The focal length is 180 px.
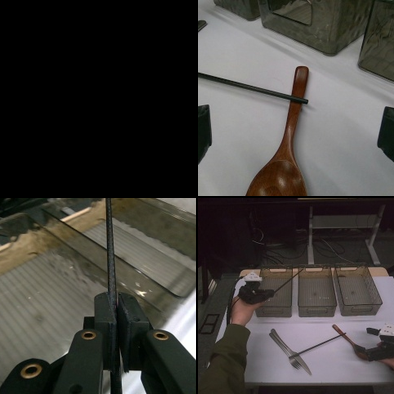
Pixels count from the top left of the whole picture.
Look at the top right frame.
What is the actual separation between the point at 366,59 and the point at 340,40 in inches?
1.65

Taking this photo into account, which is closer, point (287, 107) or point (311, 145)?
point (311, 145)

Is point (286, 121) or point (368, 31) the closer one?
point (286, 121)

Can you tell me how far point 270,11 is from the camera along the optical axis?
0.862ft

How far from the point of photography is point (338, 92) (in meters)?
0.190

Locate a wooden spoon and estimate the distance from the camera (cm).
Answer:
(283,171), 12.2 cm

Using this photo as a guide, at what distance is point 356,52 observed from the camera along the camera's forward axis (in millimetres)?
236

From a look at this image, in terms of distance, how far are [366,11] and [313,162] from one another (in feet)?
0.666

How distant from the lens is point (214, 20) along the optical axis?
339 mm

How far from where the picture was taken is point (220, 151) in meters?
0.149

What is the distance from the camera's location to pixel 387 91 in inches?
7.40

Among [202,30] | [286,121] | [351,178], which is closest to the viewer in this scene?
[351,178]

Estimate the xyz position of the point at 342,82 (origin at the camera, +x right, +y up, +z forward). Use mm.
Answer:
(50, 17, 201)

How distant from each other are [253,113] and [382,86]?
0.136 meters

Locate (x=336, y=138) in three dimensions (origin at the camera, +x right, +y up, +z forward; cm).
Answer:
(3.4, -3.4, 15.5)

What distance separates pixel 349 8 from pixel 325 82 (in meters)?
0.087

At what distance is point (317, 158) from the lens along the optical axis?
143mm

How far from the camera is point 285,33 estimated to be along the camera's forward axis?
0.268 m
